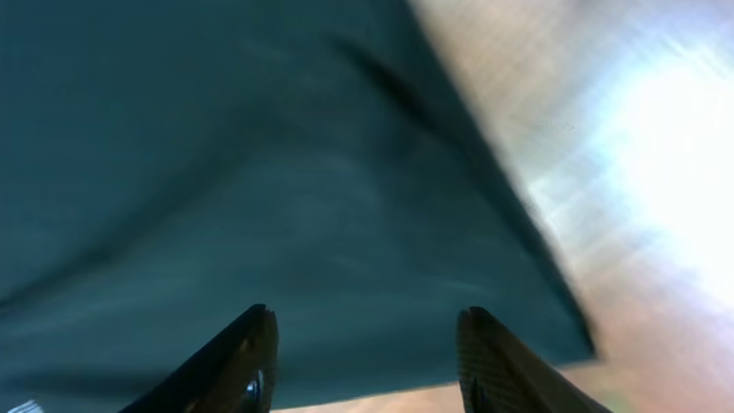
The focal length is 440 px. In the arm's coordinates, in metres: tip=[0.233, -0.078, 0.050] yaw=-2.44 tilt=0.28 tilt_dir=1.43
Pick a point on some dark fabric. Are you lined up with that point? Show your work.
Dark fabric: at (214, 152)
Spot straight below the gripper: (403, 175)
Offset right in the image ≈ -0.068 m
Offset up in the image ≈ -0.001 m
Image right, in the arm's axes = (cos(yaw), sin(yaw)) = (cos(-2.44), sin(-2.44)) = (-0.764, -0.645)
Image up, in the arm's axes = (-sin(yaw), cos(yaw)) = (0.645, -0.764)
Move = offset right × image right + offset up × image up = -0.068 × (-0.764, -0.645) + (-0.001) × (0.645, -0.764) = (0.051, 0.045) m
New position = tip + move = (0.233, -0.078) + (0.051, 0.045) = (0.284, -0.033) m
Distance to move = √(0.051² + 0.045²) = 0.068 m
Lined up (within 0.02 m)? 0.068 ≥ 0.02, so no
